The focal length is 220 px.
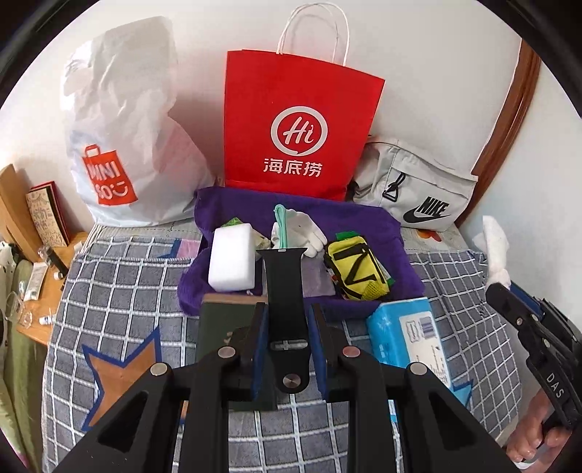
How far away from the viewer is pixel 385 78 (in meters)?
0.31

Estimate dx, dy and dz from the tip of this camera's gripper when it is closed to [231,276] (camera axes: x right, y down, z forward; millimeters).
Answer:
(-62, -9, 113)

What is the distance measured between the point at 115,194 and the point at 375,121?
0.50 metres

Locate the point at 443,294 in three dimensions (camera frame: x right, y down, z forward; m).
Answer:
(0.298, 0.079, 0.348)

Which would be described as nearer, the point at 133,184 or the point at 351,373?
the point at 351,373

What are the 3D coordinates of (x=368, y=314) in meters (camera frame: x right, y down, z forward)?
(0.111, 0.085, 0.286)

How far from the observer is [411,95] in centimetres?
33.7

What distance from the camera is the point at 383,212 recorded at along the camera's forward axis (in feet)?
1.34

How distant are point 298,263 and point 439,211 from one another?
442 millimetres

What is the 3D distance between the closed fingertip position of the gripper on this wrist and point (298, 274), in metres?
0.02

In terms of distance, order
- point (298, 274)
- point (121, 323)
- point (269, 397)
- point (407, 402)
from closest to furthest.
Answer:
point (407, 402) < point (298, 274) < point (269, 397) < point (121, 323)

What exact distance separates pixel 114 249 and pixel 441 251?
65.3 cm

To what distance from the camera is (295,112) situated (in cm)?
27.3

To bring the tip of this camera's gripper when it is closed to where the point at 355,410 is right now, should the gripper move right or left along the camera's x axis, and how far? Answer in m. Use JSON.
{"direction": "right", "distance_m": 0.020}

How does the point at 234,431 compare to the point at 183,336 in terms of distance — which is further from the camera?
the point at 183,336

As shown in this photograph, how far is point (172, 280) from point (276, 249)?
0.21 metres

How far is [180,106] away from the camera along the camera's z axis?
0.32 meters

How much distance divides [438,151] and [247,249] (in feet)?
1.83

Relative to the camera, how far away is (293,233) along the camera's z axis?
1.045 feet

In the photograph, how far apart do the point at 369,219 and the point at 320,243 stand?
13.5 centimetres

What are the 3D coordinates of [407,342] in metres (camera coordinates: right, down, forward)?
(0.144, 0.108, 0.226)

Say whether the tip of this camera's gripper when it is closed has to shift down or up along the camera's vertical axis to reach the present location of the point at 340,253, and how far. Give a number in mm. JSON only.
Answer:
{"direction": "up", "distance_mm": 35}

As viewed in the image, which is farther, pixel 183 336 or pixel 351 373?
pixel 183 336

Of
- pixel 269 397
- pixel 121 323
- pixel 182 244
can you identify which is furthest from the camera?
pixel 182 244

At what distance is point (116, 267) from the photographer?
0.27 metres

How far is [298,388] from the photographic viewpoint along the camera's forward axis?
4.57 inches

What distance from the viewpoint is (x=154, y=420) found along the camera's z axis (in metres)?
0.04
